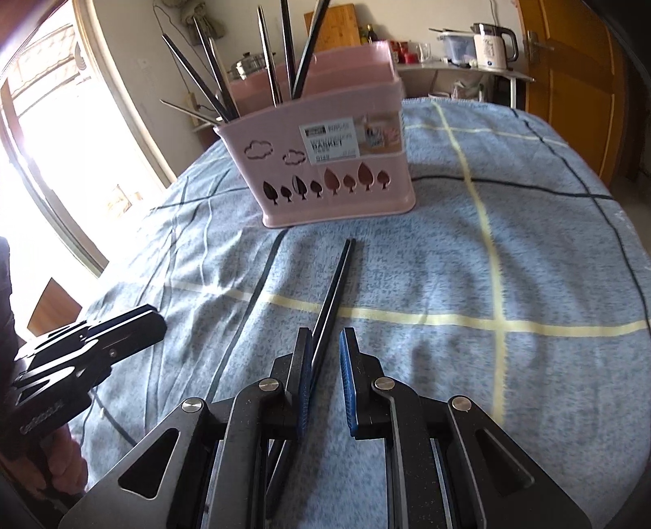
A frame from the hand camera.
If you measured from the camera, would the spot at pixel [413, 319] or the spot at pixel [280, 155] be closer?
the spot at pixel [413, 319]
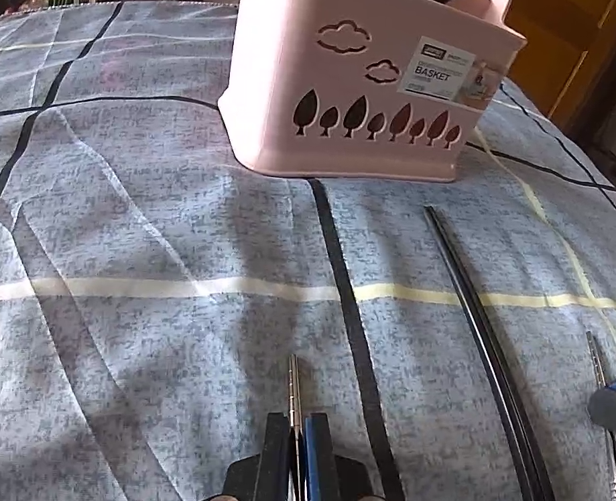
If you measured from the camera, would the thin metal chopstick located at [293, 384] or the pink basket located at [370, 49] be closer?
the thin metal chopstick
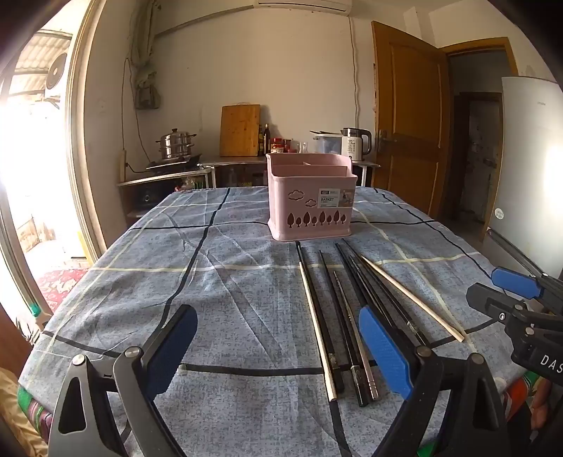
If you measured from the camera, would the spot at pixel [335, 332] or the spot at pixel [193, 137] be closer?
the spot at pixel [335, 332]
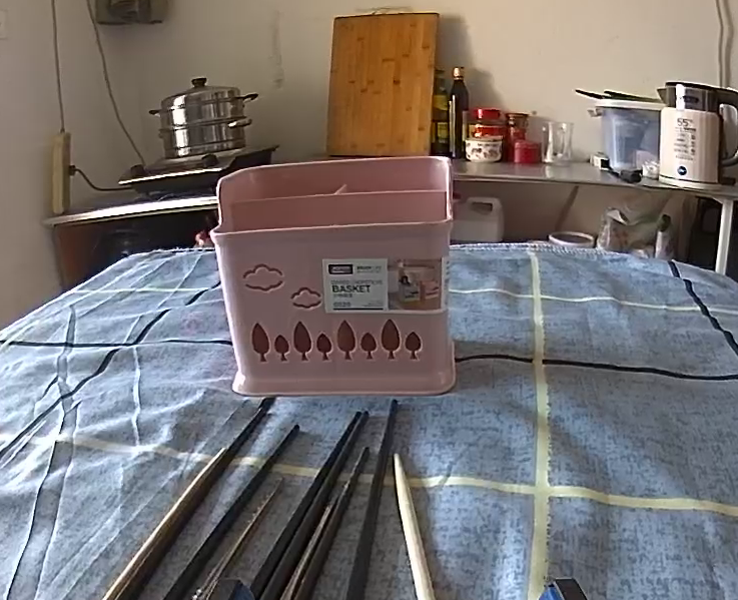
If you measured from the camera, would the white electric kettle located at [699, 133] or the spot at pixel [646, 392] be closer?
the spot at pixel [646, 392]
